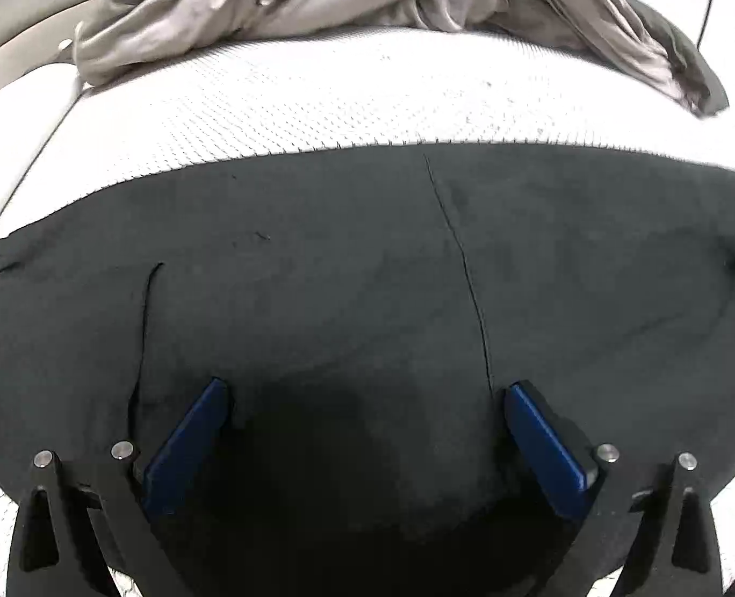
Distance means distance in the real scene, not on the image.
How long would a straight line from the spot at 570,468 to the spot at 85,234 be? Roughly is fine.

30 cm

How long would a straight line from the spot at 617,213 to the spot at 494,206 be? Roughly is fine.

12 cm

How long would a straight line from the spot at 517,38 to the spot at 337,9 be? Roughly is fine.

33 cm

